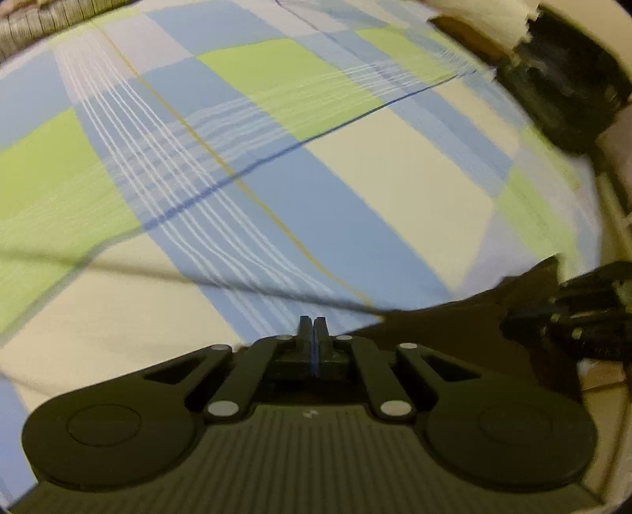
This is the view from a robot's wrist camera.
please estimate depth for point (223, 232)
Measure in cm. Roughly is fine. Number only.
17
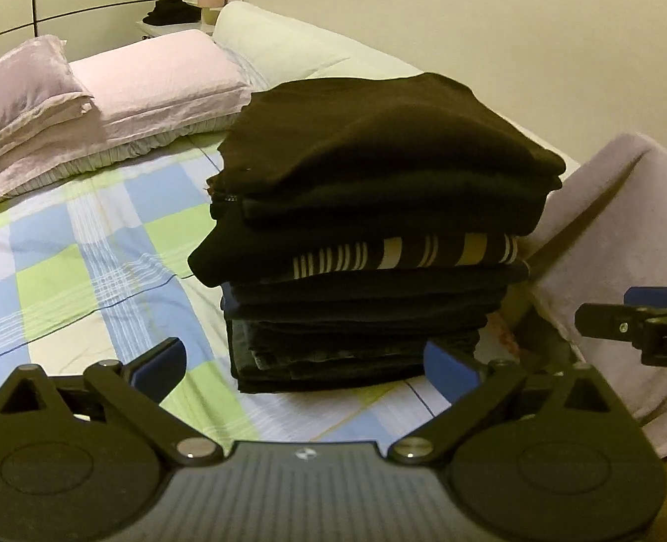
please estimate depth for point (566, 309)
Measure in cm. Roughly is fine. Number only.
51
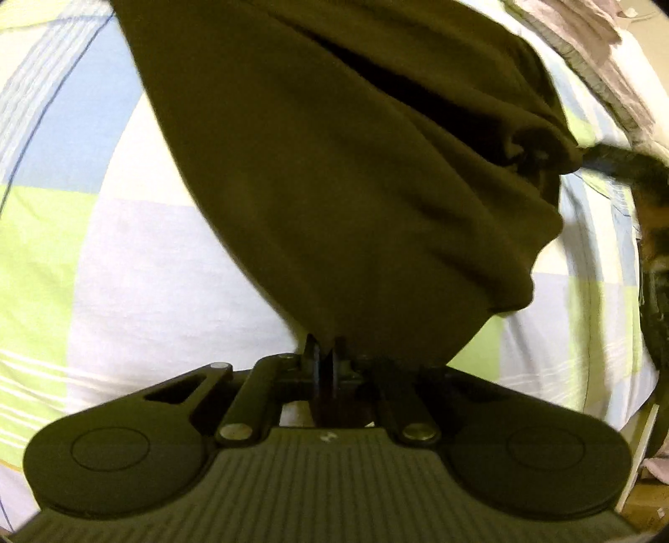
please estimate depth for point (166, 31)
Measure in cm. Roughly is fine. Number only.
13
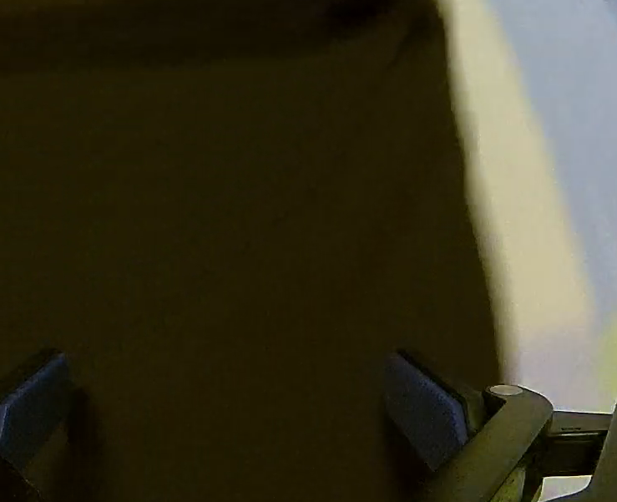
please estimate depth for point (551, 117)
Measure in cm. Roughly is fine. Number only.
22
